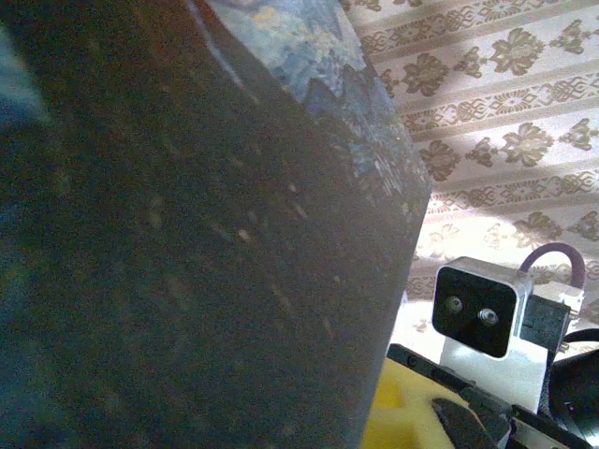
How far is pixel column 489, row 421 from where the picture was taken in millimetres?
161 millimetres.
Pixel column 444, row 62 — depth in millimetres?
578 millimetres.
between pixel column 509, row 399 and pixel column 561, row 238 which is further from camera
Pixel column 561, row 238.
